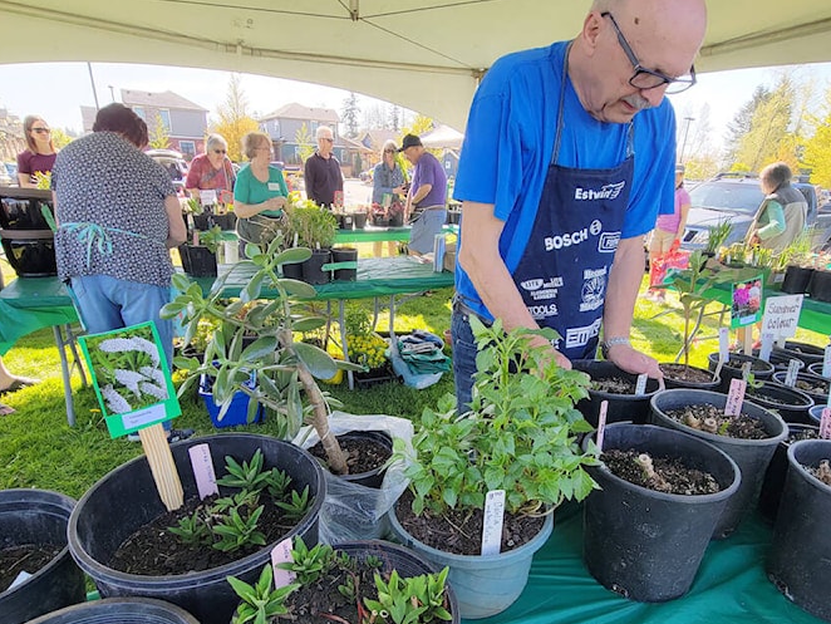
[request] depth from camera for the black apron
Roughly is fine.
[reply] It's about 4 feet away.
